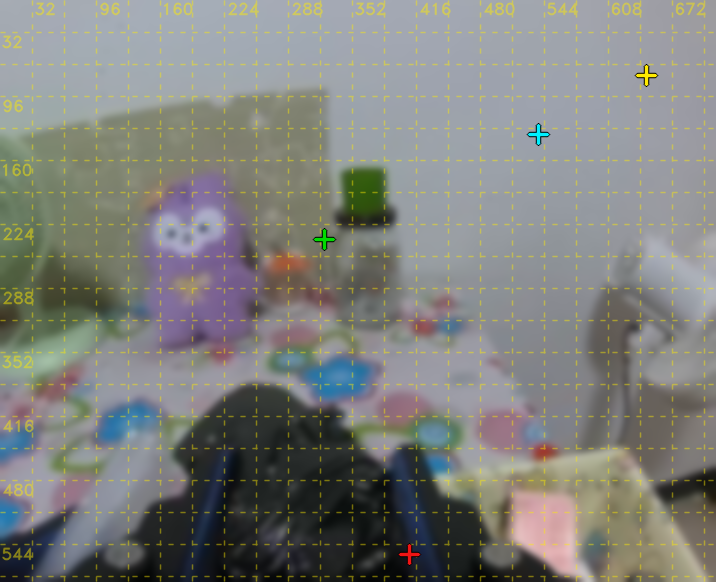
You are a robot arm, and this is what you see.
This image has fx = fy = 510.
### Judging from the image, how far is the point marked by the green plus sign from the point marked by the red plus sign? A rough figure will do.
About 64 centimetres, straight-line.

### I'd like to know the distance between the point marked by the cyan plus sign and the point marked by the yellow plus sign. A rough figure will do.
Best guess: 23 centimetres.

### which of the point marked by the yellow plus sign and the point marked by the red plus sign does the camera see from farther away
The point marked by the yellow plus sign lies farther out.

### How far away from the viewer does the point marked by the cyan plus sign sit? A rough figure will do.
Its depth is about 69 centimetres.

